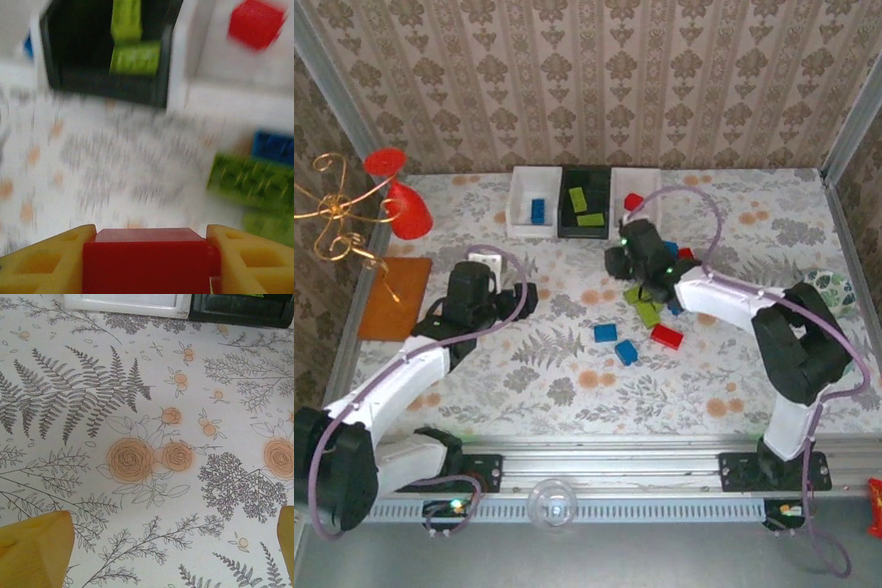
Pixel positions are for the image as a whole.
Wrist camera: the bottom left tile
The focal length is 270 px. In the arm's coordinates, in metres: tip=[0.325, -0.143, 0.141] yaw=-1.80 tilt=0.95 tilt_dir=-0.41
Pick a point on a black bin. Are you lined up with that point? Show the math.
Black bin: at (243, 312)
Where the gripper would land, going straight down: (137, 542)
Error right in the picture: about 0.099 m
Error up in the picture: about 0.224 m
Picture right, in the arm's axes = (cos(yaw), sin(yaw)) = (cos(-1.80), sin(-1.80)) = (-0.227, -0.974)
Picture up, in the arm's axes = (-sin(yaw), cos(yaw)) = (0.974, -0.227)
Move = error right * picture right + error up * picture up = 0.099 * (-0.227, -0.974) + 0.224 * (0.974, -0.227) = (0.196, -0.147) m
Target = tip + move = (0.325, -0.143) + (0.196, -0.147) = (0.521, -0.290) m
Distance to move = sqrt(0.196^2 + (-0.147)^2) = 0.245 m
Lined up (within 0.02 m)? 0.245 >= 0.02, so no
